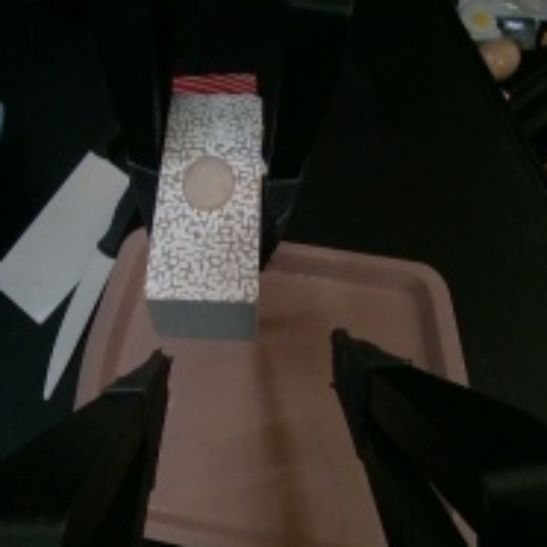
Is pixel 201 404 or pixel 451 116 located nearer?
pixel 201 404

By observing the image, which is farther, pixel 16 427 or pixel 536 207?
pixel 536 207

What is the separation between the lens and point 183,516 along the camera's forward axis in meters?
0.258

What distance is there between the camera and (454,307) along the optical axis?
0.334m

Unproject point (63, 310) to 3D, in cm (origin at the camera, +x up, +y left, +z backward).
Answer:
(-1.9, 14.4, -30.6)

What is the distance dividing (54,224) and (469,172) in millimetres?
330

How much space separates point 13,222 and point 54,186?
3.7cm

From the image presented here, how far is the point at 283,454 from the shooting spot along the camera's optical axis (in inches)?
10.95

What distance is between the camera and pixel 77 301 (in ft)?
1.010

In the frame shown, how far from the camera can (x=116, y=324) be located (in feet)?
0.955

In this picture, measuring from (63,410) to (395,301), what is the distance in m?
0.228

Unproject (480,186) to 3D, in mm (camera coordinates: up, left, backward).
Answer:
(52, -166, -383)

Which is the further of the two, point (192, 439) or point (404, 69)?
point (404, 69)

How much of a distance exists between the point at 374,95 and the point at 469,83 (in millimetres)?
90

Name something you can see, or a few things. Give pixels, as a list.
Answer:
- rice (213, 207)

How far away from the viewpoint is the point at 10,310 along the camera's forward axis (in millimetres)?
305

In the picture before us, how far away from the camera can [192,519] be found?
0.258m

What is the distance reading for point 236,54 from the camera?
17.26 inches
